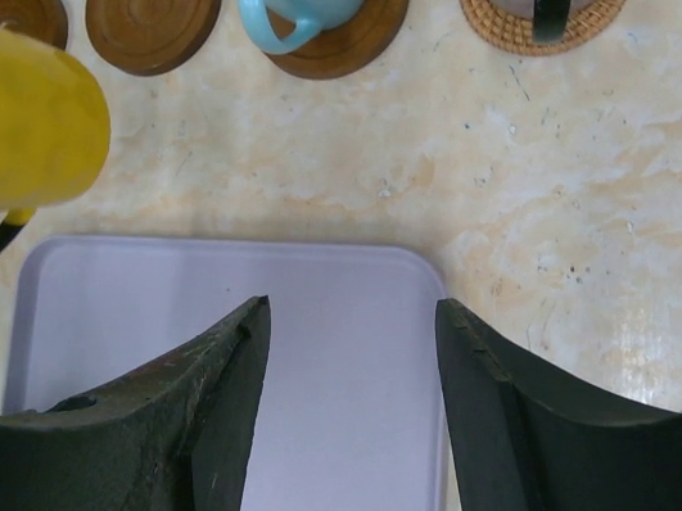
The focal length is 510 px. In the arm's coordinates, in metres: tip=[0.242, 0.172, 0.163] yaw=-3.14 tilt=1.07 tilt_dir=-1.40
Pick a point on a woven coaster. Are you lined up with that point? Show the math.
Woven coaster: at (504, 30)
Spot straight below the gripper: (430, 320)
Offset right in the image: about 0.048 m
Offset up in the image: about 0.169 m
Image right, in the arm's axes = (cos(yaw), sin(yaw)) = (cos(-3.14), sin(-3.14)) = (-1.000, -0.002)
Image up, in the arm's axes = (-sin(yaw), cos(yaw)) = (0.002, -1.000)
Move = offset right * image right + offset up * image up = 0.048 * (-1.000, -0.002) + 0.169 * (0.002, -1.000) = (-0.048, -0.169) m
Goal = tip + move = (0.242, 0.172) + (-0.048, -0.169) = (0.194, 0.003) m
Length of the move = sqrt((-0.048)^2 + (-0.169)^2) = 0.176 m
Lined up (within 0.02 m)? 0.176 >= 0.02, so no
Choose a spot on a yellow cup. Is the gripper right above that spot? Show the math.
Yellow cup: at (30, 107)
Spot straight below the gripper: (430, 320)
Offset right in the image: about -0.138 m
Offset up in the image: about 0.080 m
Image right, in the arm's axes = (cos(yaw), sin(yaw)) = (cos(-3.14), sin(-3.14)) = (-1.000, -0.002)
Image up, in the arm's axes = (-sin(yaw), cos(yaw)) = (0.002, -1.000)
Move = offset right * image right + offset up * image up = -0.138 * (-1.000, -0.002) + 0.080 * (0.002, -1.000) = (0.138, -0.080) m
Goal = tip + move = (0.242, 0.172) + (0.138, -0.080) = (0.380, 0.092) m
Length of the move = sqrt(0.138^2 + (-0.080)^2) = 0.160 m
Lined up (within 0.02 m)? 0.160 >= 0.02, so no
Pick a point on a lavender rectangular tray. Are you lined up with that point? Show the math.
Lavender rectangular tray: at (347, 461)
Spot straight below the gripper: (430, 320)
Offset right in the image: about -0.050 m
Offset up in the image: about -0.082 m
Image right, in the arm's axes = (cos(yaw), sin(yaw)) = (cos(-3.14), sin(-3.14)) = (-1.000, -0.002)
Image up, in the arm's axes = (-sin(yaw), cos(yaw)) = (0.002, -1.000)
Move = offset right * image right + offset up * image up = -0.050 * (-1.000, -0.002) + (-0.082) * (0.002, -1.000) = (0.050, 0.082) m
Goal = tip + move = (0.242, 0.172) + (0.050, 0.082) = (0.292, 0.254) m
Length of the move = sqrt(0.050^2 + 0.082^2) = 0.096 m
Lined up (within 0.02 m)? 0.096 >= 0.02, so no
